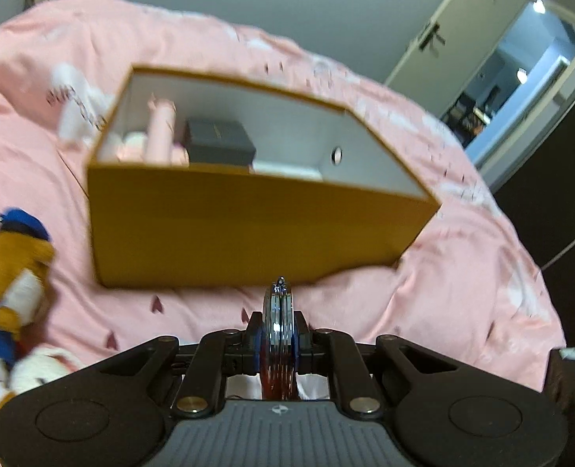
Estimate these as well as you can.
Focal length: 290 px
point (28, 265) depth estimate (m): 0.124
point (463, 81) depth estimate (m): 1.940
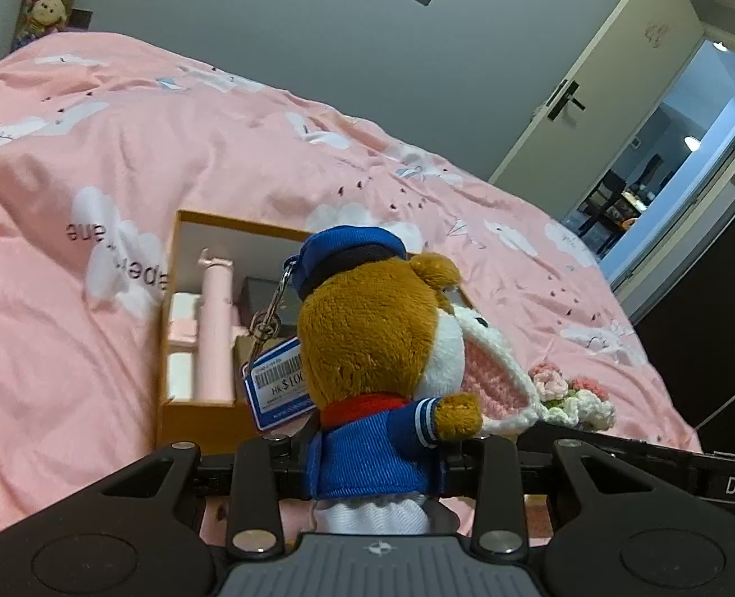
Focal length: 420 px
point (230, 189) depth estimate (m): 0.473
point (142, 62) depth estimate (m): 0.694
